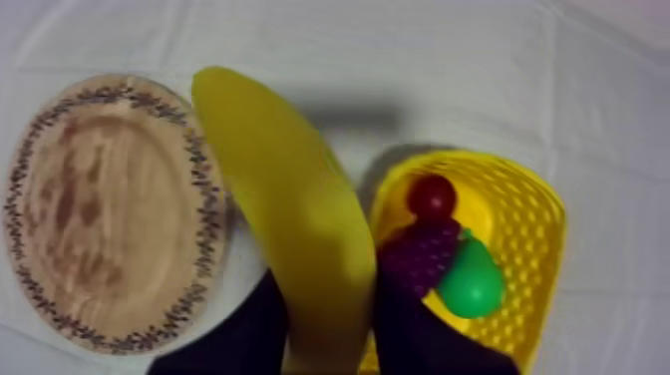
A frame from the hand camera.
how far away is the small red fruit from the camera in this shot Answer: about 352mm
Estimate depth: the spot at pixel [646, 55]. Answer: about 433mm
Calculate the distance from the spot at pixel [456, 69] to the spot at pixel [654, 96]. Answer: about 343mm
